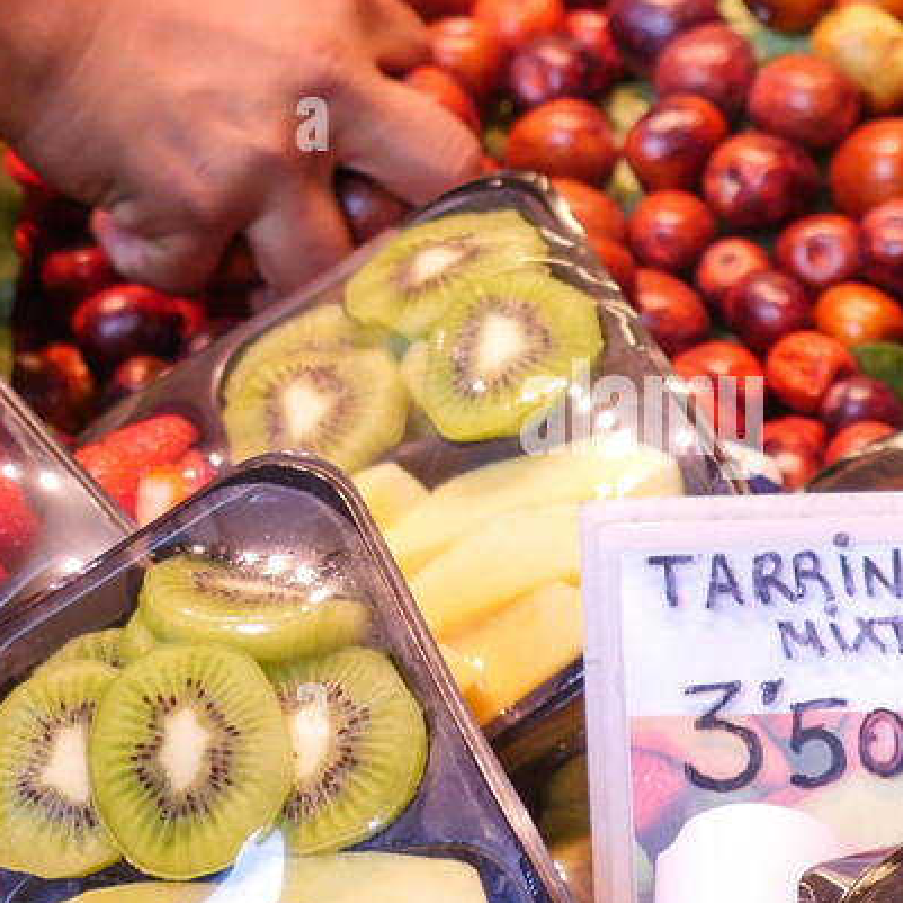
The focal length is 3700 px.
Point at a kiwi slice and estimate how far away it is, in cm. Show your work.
Position in the image: (188, 757)
Endpoints: (172, 879), (206, 645)
Span in the image = sqrt((206 - 172)^2 + (879 - 645)^2) = 236 px
Real span ≈ 4.8 cm
Depth = focal length * real span / span in the image = 3700 * 4.8 / 236 = 75.3 cm
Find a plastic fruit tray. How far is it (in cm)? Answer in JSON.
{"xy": [437, 816], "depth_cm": 72.2}
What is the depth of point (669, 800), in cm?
77.0
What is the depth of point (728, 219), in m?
1.045
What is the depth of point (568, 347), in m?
0.860
